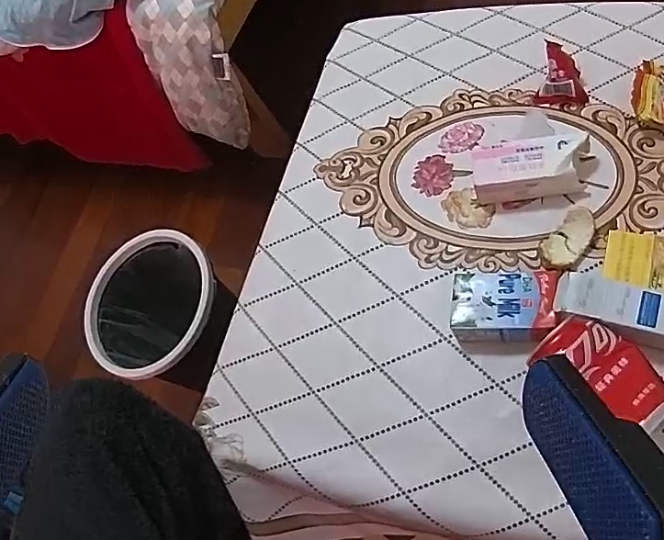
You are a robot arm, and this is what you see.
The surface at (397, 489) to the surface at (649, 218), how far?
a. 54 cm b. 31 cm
b.

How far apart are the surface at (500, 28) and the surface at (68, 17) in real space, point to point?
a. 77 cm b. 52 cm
a.

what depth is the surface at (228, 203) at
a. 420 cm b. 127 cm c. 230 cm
b.

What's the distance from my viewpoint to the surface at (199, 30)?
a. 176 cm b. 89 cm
b.

